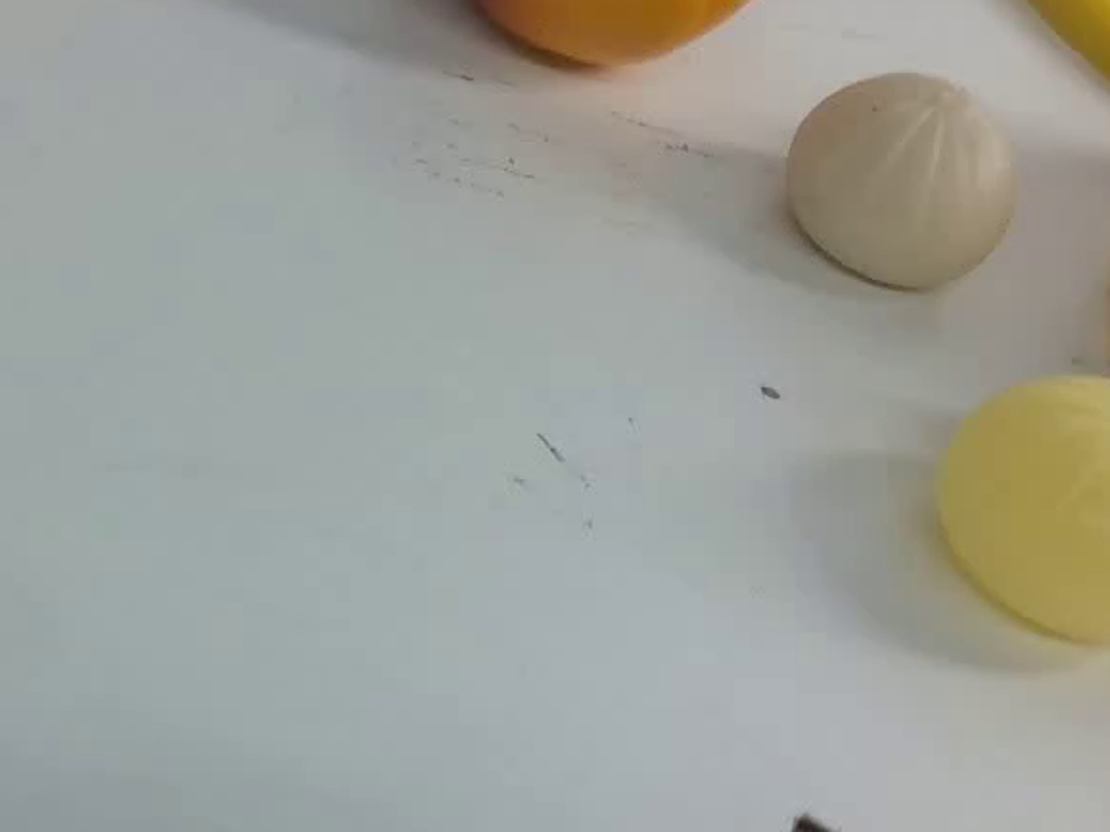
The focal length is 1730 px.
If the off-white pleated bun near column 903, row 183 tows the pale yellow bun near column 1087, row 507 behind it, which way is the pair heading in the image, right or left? left
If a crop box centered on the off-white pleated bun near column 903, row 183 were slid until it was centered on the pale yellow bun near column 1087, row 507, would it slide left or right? right
